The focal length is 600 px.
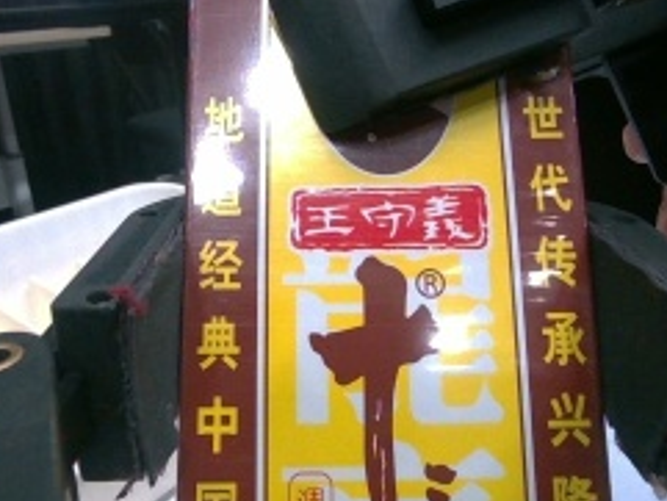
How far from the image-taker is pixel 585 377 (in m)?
0.08

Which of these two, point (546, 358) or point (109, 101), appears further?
point (109, 101)

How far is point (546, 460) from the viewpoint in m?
0.07

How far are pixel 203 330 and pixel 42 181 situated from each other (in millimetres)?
2501

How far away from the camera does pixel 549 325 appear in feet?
0.26

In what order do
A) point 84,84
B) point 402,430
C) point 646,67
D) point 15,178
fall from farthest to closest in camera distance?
point 84,84, point 15,178, point 646,67, point 402,430

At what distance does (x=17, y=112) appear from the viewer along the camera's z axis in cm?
215.9

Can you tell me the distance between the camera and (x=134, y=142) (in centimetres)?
252.6

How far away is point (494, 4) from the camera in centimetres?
8.3

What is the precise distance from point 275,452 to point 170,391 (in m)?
0.01

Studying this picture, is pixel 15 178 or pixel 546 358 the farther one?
pixel 15 178

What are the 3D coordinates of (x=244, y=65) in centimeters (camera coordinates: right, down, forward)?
(-1.3, -2.7, 8.5)

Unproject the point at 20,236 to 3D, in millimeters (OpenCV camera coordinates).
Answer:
(-166, -7, 314)

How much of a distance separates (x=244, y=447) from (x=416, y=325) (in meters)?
0.03

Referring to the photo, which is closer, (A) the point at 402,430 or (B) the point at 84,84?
(A) the point at 402,430

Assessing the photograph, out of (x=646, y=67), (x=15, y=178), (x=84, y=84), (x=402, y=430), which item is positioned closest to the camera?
(x=402, y=430)

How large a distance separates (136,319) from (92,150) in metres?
2.56

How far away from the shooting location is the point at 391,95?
0.08 m

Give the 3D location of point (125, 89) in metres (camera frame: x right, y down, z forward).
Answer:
(-0.856, -0.663, 2.433)

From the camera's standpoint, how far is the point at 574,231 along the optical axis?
0.08 metres

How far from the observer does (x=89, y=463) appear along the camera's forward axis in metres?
0.07

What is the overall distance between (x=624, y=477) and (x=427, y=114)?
25.1cm

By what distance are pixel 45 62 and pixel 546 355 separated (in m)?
2.48
